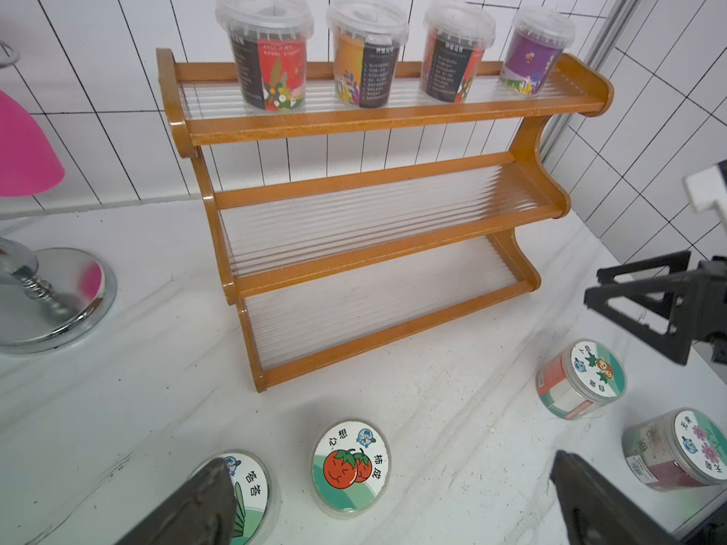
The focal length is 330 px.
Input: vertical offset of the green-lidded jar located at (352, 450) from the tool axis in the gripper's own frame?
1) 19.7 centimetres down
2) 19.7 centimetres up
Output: 1
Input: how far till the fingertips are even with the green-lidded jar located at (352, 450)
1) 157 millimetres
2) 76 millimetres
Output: 1
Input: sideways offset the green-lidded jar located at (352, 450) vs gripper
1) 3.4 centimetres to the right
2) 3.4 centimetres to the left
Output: 2
